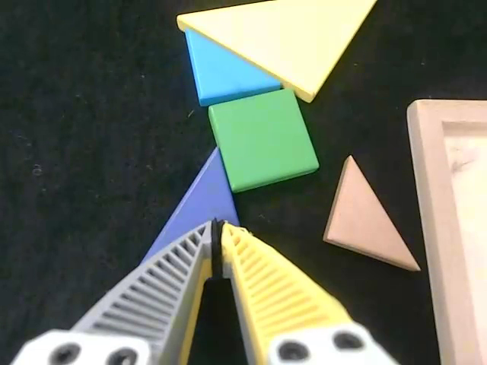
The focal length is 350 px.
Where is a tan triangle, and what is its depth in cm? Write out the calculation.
Location: (361, 227)
Opposite edges: (333, 244), (386, 212)
Size in the image = √((386 - 333)² + (244 - 212)²) = 62 px
True size ≈ 2.3 cm
Depth = focal length · true size / size in the image = 350 · 2.3 / 62 = 13.0 cm
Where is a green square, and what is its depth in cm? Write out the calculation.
Location: (259, 131)
Opposite edges: (252, 97), (275, 182)
Size in the image = √((275 - 252)² + (182 - 97)²) = 88 px
True size ≈ 3.6 cm
Depth = focal length · true size / size in the image = 350 · 3.6 / 88 = 14.3 cm
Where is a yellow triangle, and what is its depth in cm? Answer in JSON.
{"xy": [297, 39], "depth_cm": 14.8}
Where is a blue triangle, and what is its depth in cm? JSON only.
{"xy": [207, 201], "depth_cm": 12.6}
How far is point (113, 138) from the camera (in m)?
0.142
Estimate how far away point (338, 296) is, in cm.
12.7
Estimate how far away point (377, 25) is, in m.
0.162
